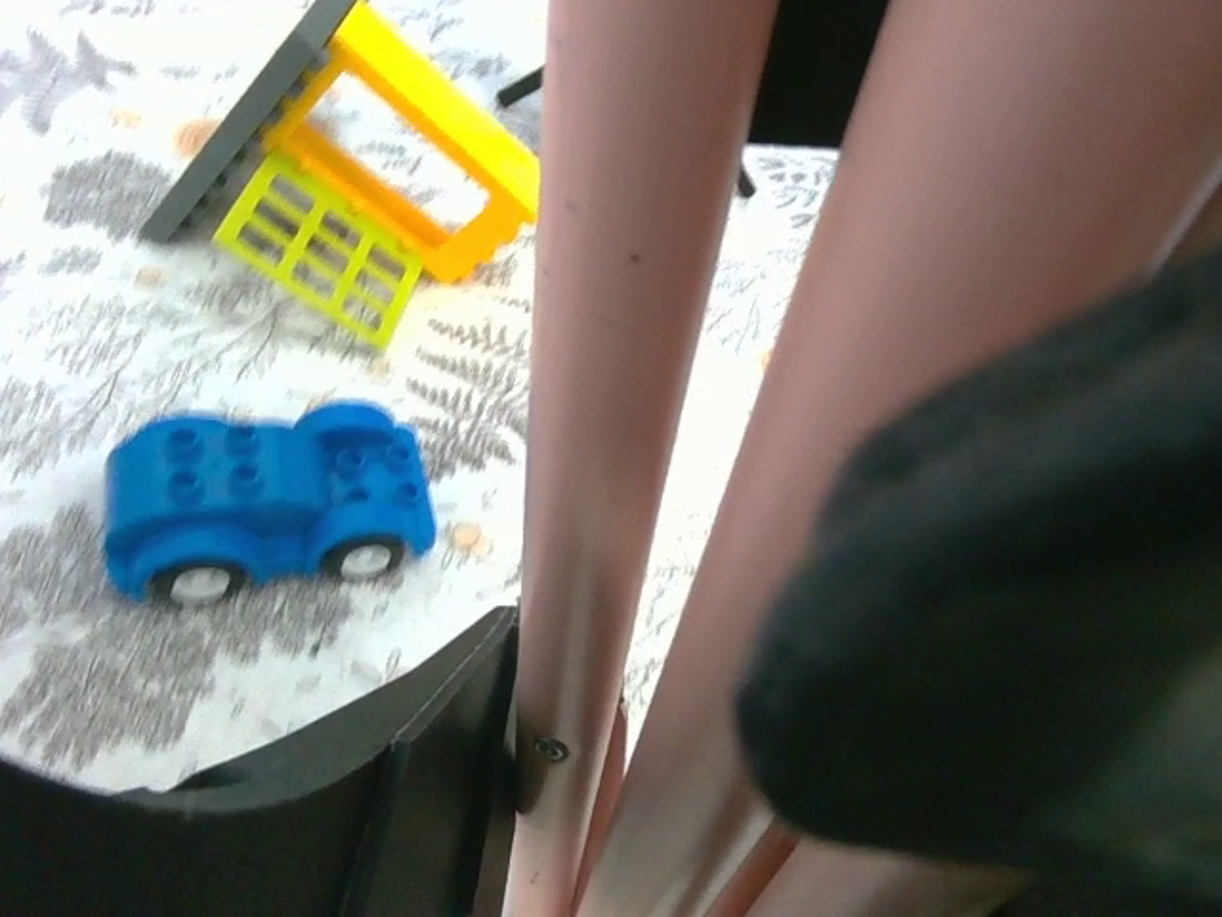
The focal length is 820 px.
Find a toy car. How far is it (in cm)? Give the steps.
Position in the image: (266, 501)
Edge pixels: (258, 422), (274, 579)
Size in pixels = √((274 - 258)² + (579 - 422)²) = 158 px
Physical size ≈ 5.0 cm
Depth = focal length · physical size / size in pixels = 820 · 5.0 / 158 = 25.9 cm
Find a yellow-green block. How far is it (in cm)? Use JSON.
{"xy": [310, 245], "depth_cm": 32.2}
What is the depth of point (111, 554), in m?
0.235
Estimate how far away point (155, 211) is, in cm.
32.4
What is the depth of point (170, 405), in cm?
29.0
